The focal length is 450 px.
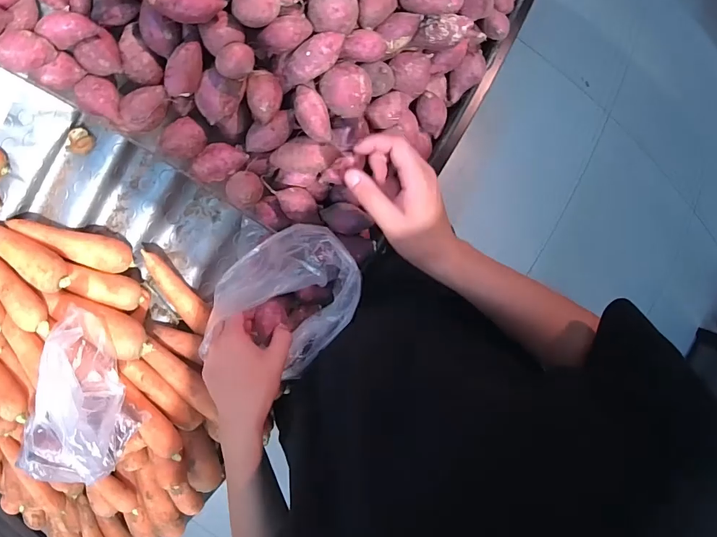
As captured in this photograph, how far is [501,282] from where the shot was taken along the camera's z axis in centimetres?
43.1

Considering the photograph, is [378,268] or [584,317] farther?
[378,268]

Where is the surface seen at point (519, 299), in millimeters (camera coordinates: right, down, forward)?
(164, 29, 427)

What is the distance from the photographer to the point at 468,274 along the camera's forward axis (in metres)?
0.43

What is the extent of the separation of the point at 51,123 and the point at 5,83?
0.09 metres

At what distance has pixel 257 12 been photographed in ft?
1.30

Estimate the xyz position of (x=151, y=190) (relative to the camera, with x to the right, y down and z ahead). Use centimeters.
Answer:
(-26.4, -10.6, 52.8)

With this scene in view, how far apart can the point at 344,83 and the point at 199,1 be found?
0.578 feet

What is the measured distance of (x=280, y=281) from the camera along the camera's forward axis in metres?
0.50

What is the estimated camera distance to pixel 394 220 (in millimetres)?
423

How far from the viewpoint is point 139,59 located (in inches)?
16.34

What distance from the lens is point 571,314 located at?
420 mm

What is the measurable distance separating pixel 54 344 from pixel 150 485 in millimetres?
335

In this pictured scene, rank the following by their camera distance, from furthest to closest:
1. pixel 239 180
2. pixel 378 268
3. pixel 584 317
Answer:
pixel 378 268 > pixel 239 180 > pixel 584 317

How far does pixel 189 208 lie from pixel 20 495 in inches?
22.51

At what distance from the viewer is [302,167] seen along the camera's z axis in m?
0.51

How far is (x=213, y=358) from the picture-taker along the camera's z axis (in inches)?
18.00

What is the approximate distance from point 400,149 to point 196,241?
0.32 meters

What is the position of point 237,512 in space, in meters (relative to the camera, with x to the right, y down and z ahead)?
(-0.121, 0.275, 0.433)

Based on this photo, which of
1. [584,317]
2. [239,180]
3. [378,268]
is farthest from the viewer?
[378,268]

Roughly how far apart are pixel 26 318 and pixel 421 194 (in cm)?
47.1

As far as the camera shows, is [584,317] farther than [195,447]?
No
